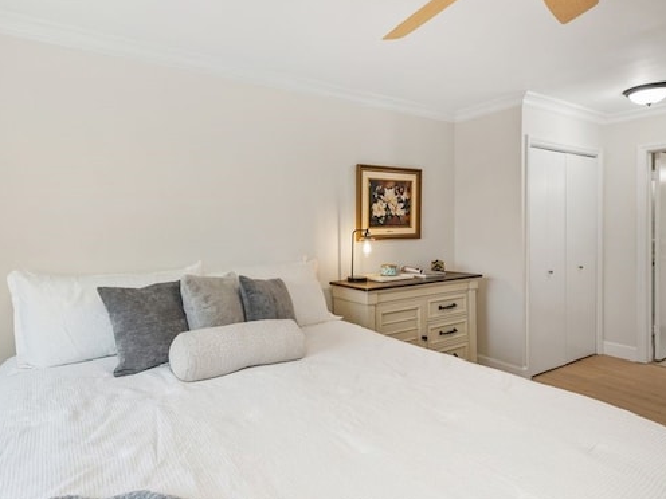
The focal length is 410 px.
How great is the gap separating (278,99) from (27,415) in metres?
2.34

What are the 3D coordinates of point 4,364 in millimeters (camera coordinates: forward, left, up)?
(1823, 1534, -536)

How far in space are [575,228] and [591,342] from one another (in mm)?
1178

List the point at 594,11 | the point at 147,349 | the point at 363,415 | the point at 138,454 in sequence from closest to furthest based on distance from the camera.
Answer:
the point at 138,454
the point at 363,415
the point at 147,349
the point at 594,11

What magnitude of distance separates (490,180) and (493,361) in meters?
1.60

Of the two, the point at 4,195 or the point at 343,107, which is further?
the point at 343,107

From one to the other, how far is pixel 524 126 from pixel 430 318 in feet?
5.85

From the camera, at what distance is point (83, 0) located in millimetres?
1813

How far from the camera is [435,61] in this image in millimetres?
2713

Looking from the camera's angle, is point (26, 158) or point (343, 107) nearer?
point (26, 158)

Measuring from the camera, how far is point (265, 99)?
9.23 ft

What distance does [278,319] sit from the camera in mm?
2050

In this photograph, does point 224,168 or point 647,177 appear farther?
point 647,177

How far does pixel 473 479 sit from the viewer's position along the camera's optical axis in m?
1.06

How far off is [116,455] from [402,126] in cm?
325

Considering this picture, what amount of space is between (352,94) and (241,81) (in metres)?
0.95

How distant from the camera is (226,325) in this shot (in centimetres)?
189

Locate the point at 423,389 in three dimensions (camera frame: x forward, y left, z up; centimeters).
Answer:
(161, -33, -52)

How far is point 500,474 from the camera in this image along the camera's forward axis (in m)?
1.09

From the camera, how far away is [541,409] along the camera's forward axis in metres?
1.45

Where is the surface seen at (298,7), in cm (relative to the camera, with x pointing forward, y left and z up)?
(196, 17, 118)

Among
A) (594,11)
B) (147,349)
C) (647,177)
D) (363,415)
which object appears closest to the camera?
(363,415)

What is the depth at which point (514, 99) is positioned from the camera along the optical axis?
3525 millimetres
